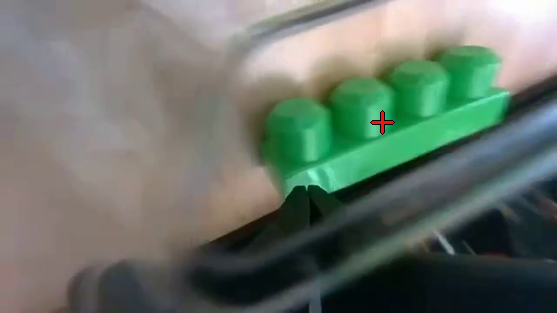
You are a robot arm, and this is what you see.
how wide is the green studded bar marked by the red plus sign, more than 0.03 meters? yes
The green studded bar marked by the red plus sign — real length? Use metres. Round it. 0.13 meters
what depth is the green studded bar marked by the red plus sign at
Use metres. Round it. 0.13 meters
